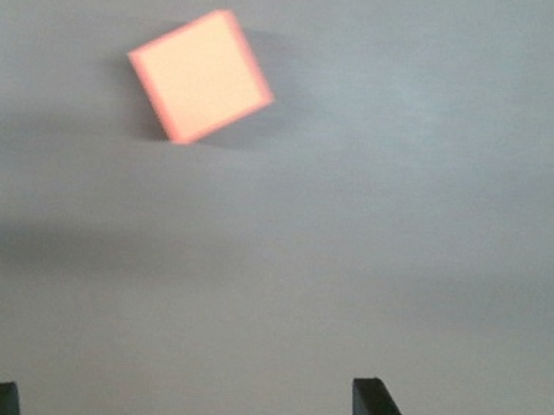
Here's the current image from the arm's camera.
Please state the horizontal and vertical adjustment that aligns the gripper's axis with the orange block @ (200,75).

You'd move 0.2 cm to the left and 10.2 cm up.

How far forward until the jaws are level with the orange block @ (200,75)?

Close to 17.9 cm.

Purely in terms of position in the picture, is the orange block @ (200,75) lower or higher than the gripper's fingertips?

In the picture, the orange block @ (200,75) appears higher than the gripper's fingertips.

